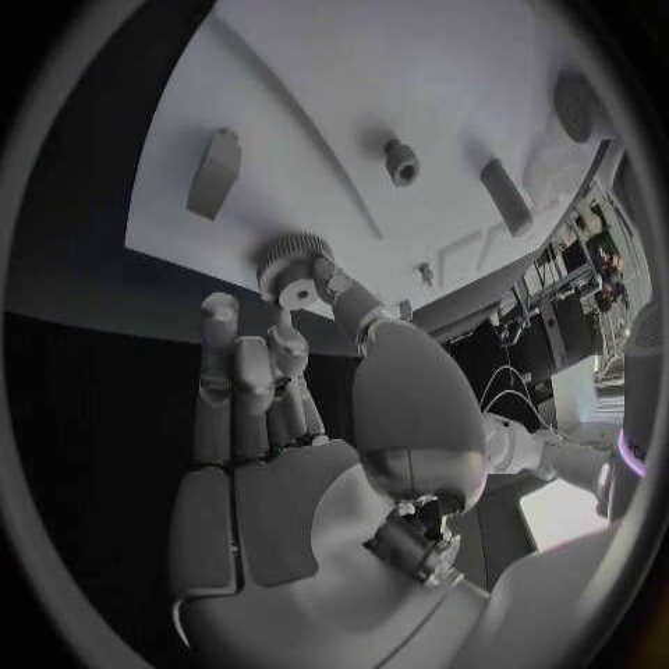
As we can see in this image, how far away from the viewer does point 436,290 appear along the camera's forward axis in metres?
0.278

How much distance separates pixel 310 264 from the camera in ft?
0.414

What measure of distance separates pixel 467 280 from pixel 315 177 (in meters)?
0.301

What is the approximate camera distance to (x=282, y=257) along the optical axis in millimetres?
116

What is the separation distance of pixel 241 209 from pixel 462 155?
0.395 feet

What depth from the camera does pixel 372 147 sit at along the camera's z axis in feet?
0.206

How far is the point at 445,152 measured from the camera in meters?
0.066

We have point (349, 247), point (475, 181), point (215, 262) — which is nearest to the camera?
point (475, 181)

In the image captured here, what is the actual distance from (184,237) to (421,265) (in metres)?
0.218

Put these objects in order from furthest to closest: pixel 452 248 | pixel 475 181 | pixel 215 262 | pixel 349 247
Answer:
pixel 452 248 → pixel 349 247 → pixel 215 262 → pixel 475 181

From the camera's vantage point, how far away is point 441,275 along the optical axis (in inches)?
8.70

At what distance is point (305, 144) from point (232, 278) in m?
0.099

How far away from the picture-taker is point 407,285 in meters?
0.232

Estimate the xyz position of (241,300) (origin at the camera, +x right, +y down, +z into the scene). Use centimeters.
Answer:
(-8.4, -2.6, 16.8)

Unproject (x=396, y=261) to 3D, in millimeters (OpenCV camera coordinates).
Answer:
(67, -58, 176)

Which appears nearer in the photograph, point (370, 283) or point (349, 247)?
point (349, 247)

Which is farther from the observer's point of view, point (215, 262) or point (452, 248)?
point (452, 248)

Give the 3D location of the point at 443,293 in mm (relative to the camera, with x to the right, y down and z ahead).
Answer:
(207, -59, 301)

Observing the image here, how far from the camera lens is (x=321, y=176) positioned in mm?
84

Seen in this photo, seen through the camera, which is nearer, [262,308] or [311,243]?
[311,243]

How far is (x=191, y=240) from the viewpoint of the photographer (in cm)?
9.1

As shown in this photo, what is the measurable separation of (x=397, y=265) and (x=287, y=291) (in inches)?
4.70

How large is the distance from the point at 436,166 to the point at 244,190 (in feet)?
0.326
